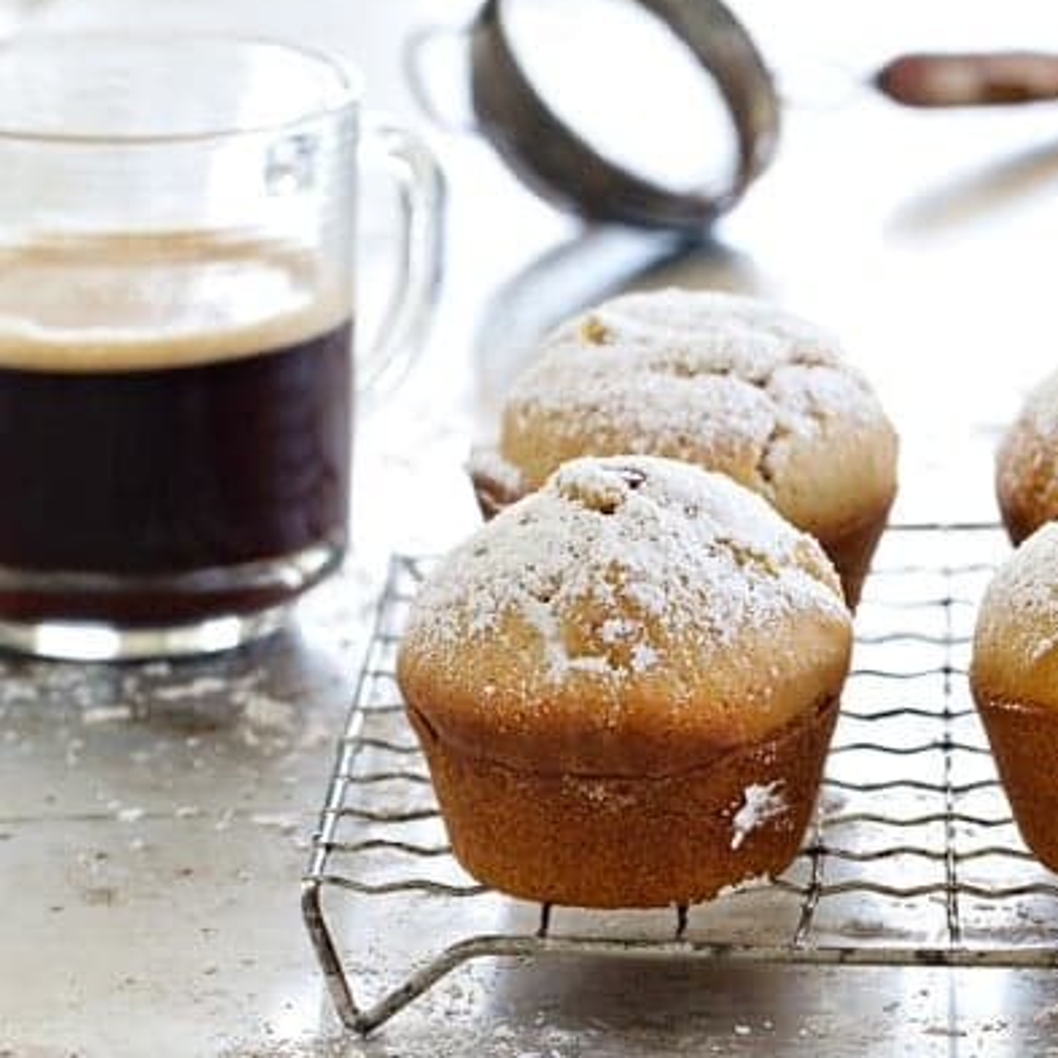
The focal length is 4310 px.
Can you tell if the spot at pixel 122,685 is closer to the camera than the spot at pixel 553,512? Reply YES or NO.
NO
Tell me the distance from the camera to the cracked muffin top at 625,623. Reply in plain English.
Its depth is about 668 millimetres.
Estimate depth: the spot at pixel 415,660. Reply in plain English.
It's 684 millimetres away.
